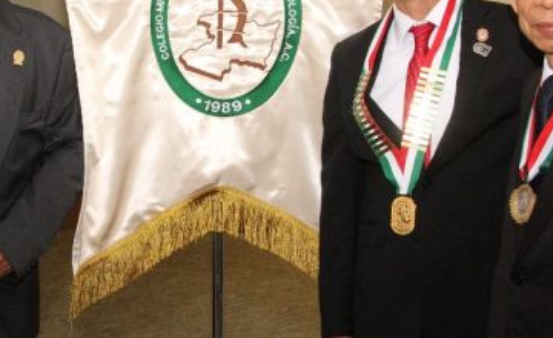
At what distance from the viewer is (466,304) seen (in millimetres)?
2159

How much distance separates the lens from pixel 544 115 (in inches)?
71.0

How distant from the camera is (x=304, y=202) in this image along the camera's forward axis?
280 cm

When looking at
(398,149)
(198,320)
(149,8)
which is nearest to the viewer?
(398,149)

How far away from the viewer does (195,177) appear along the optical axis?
2.74 metres

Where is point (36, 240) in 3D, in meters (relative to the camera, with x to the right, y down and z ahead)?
(-0.63, 0.19, 2.38)

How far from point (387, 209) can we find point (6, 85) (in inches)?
40.2

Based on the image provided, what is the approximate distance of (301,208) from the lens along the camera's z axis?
2.80 m

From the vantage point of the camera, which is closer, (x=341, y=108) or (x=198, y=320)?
(x=341, y=108)

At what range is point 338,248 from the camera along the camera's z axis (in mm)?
2295

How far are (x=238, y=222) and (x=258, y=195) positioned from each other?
100 mm

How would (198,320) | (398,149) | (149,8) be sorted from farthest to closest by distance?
(198,320)
(149,8)
(398,149)

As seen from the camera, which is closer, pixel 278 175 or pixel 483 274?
pixel 483 274

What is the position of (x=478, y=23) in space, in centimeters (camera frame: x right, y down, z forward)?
(46, -34, 217)

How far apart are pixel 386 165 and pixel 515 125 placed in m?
0.30

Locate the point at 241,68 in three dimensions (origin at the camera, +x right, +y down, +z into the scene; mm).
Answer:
(-102, -297, 2691)

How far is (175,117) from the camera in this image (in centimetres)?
271

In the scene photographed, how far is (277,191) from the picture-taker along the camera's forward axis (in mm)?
2785

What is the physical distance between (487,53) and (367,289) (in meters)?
0.62

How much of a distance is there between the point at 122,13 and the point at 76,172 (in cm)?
49

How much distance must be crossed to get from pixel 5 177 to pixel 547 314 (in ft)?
4.45

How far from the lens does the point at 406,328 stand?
219cm

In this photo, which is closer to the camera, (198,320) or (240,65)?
(240,65)
